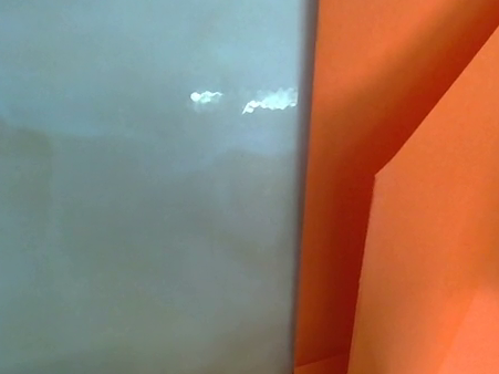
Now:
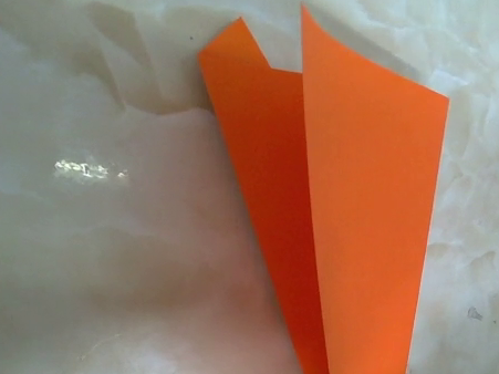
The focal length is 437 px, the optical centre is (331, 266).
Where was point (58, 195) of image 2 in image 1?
[155, 115]
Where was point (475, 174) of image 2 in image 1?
out of view
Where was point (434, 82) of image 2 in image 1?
out of view
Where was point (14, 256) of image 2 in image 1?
[129, 217]
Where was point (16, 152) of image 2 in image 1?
[78, 60]
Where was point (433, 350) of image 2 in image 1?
out of view
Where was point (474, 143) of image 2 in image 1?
out of view
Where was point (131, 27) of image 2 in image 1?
out of view
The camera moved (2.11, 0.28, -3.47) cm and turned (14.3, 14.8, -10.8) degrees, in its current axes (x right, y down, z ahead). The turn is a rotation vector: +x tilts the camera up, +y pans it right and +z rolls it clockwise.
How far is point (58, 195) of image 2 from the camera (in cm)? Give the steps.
Match in image 1: (155, 115)
Lens distortion: small
With the camera's turn undone = (155, 115) rotated by (-14.3, -14.8, 10.8) degrees = (49, 174)
Parallax in y = 174 − 195 = -21 px
Pixels from centre = 174 − 266 = -92 px
Depth = (focal length × move down − pixels from centre × move ahead) ÷ parallax = (437 × 0.28 − (-92) × (-3.47)) ÷ (-21) = (122.36 − 319.24) ÷ (-21) = -196.88 ÷ (-21) = 9.4 cm
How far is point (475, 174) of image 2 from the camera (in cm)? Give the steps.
Match in image 1: out of view, so can't triangulate
Depth ≈ 18.3 cm
